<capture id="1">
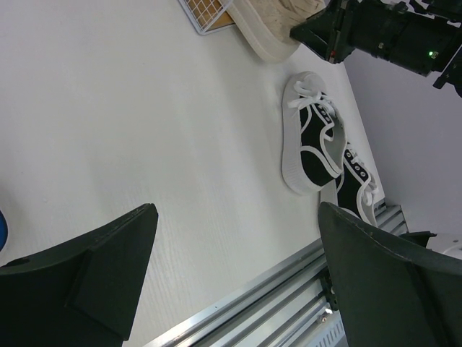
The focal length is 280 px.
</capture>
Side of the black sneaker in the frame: right.
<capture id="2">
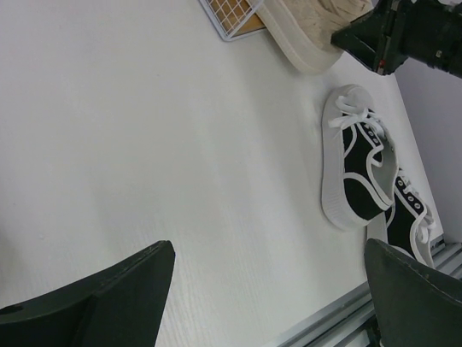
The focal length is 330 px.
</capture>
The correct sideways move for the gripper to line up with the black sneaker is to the right.
